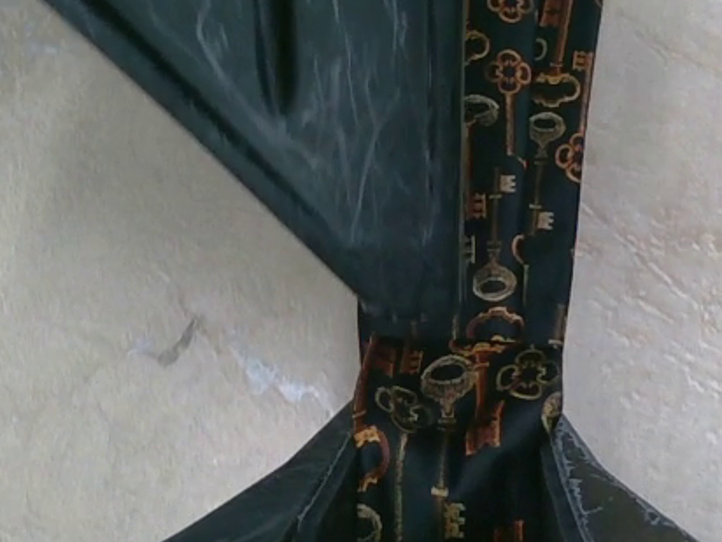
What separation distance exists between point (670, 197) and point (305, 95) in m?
0.10

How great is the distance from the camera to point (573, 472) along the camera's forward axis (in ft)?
0.33

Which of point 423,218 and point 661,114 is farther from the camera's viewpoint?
point 661,114

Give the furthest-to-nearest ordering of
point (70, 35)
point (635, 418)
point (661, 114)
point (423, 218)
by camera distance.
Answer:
point (70, 35) → point (661, 114) → point (635, 418) → point (423, 218)

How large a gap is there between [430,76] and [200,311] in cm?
9.3

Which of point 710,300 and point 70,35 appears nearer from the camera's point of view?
point 710,300

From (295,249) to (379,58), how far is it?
80mm

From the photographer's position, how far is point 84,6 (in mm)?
100

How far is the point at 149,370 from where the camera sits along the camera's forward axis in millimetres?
170

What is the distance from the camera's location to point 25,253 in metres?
0.18

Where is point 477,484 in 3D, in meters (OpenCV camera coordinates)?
(0.020, 0.036, 0.125)

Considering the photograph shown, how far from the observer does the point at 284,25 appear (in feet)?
0.32

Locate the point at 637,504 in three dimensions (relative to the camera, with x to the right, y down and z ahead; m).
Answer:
(0.034, 0.029, 0.089)

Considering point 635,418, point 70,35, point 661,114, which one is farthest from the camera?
point 70,35

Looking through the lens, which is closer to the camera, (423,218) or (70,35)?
(423,218)

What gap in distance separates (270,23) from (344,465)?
6.0 cm

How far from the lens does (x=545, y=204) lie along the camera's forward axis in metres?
0.15

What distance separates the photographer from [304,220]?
10.7 centimetres

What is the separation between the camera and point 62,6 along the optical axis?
10.0cm

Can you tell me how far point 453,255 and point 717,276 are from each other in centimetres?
7.9

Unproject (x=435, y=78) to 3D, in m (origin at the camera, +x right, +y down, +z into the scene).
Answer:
(0.010, -0.025, 0.097)

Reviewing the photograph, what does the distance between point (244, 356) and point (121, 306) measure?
3.1 centimetres

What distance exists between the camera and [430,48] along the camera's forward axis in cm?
9.6
